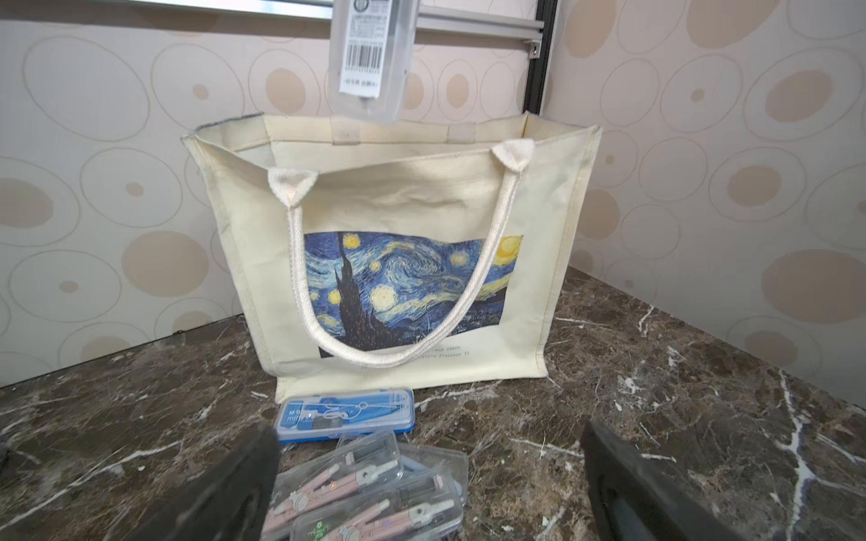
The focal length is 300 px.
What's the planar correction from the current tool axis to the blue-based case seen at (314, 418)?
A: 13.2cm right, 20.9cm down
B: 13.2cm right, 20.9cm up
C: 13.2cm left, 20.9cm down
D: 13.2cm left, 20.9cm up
C
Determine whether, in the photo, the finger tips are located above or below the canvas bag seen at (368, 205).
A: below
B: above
A
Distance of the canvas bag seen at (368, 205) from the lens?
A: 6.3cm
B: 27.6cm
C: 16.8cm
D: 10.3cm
B
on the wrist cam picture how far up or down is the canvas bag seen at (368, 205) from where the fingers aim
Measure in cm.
1.2cm up
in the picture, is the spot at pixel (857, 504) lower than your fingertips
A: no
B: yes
B
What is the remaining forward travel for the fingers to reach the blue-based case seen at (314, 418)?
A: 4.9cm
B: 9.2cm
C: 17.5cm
C
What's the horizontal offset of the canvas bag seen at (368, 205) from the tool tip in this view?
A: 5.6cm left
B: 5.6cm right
A
